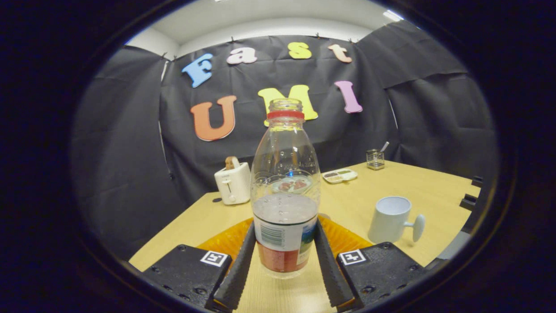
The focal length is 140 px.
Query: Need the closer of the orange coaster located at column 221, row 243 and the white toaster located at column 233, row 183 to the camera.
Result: The orange coaster.
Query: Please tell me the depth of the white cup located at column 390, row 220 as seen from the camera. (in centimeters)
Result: ~15.0 cm.
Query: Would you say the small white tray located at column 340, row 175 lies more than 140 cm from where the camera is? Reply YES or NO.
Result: NO.
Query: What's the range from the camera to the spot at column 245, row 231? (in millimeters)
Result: ~110 mm.
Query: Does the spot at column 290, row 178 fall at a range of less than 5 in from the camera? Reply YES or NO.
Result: YES.
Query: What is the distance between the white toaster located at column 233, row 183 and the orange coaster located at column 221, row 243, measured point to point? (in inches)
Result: ~20.0 in.
